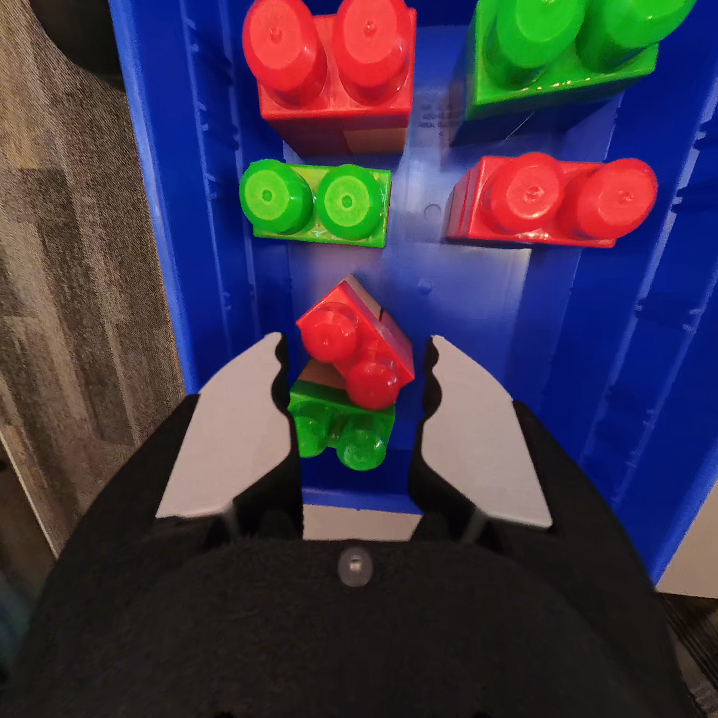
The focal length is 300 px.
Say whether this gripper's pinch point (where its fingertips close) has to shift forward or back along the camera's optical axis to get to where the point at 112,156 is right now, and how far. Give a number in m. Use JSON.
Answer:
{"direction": "forward", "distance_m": 0.742}

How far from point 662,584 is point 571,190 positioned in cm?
37.0

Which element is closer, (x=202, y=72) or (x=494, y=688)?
(x=494, y=688)

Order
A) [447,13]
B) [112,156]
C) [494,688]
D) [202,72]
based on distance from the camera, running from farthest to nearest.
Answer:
[112,156]
[447,13]
[202,72]
[494,688]

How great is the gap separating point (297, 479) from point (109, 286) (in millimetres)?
1290

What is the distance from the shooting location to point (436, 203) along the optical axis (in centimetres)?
18.3

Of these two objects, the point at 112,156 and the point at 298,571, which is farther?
the point at 112,156

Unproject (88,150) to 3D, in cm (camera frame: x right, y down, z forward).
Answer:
(-79.5, -61.3, 88.7)

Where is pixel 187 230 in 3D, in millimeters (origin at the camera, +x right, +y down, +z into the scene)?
(-65, -49, 114)

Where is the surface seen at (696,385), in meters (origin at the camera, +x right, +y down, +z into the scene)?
(0.136, 0.011, 0.122)

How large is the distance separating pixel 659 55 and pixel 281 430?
229 mm

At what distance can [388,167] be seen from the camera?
0.586 feet

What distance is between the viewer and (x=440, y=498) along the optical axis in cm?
6.9

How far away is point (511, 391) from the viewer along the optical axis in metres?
0.220

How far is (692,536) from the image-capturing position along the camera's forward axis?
254mm

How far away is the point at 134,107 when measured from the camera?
0.306 feet

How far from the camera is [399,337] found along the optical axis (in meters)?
0.185

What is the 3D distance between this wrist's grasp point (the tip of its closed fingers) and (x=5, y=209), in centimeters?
148.0

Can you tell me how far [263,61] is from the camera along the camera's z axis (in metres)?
0.105

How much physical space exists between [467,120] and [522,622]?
17.4 centimetres

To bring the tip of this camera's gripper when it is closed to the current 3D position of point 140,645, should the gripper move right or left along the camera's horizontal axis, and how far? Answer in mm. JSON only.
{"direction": "left", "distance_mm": 29}

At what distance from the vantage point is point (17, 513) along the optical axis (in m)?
1.492

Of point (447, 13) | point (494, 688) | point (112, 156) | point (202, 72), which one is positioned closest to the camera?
point (494, 688)

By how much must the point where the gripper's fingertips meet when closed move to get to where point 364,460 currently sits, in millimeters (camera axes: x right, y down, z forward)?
(4, 63, 14)

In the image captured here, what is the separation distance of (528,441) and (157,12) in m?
0.169

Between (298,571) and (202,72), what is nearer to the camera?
(298,571)

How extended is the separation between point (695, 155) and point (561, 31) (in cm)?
8.1
